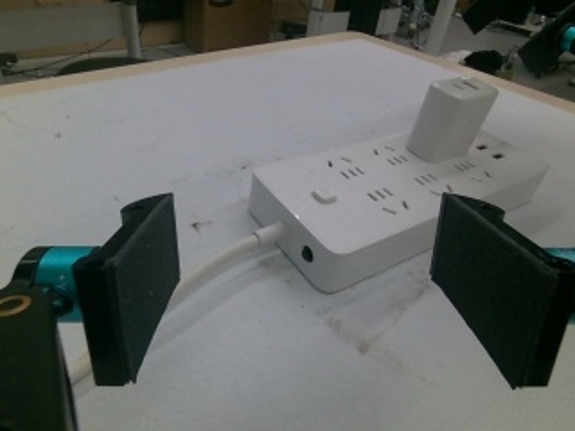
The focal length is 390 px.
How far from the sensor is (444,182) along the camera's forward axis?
0.259 meters

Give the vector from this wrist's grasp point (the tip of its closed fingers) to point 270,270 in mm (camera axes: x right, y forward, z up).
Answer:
(-15, 103, -23)

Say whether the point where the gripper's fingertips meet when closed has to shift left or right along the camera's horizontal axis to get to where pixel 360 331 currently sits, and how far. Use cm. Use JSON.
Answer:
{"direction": "right", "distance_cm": 3.1}

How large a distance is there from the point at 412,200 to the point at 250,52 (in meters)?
0.377

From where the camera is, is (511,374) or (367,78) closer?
(511,374)

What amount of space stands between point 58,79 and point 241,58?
0.719 ft

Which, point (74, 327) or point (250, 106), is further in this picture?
point (250, 106)

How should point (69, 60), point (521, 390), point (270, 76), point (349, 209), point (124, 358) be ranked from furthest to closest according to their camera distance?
point (69, 60)
point (270, 76)
point (349, 209)
point (521, 390)
point (124, 358)

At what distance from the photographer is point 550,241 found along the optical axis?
27.3 centimetres

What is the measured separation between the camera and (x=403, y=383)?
174 mm

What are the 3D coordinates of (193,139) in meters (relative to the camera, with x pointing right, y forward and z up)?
(-0.079, 0.321, 0.063)

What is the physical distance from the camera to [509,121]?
44.2 centimetres

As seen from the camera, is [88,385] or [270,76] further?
[270,76]

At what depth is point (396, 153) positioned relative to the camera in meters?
0.281

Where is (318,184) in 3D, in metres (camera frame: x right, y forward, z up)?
(0.019, 0.237, 0.019)

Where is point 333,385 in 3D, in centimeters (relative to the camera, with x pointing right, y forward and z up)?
(2.0, 16.9, -7.3)

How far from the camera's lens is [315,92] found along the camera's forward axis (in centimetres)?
43.7

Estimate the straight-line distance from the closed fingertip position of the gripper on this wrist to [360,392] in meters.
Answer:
0.091

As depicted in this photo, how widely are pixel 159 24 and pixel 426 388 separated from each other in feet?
9.336

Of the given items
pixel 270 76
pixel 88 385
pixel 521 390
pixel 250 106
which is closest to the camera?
pixel 88 385

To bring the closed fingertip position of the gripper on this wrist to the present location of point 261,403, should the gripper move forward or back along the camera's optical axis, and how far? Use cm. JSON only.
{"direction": "forward", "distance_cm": 4.4}

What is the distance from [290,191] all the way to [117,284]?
0.162 m

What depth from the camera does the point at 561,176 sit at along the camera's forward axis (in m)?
0.351

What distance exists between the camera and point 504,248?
3.20 inches

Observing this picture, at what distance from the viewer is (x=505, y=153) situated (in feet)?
0.998

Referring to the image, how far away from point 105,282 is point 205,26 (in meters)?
2.691

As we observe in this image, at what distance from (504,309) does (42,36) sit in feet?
6.383
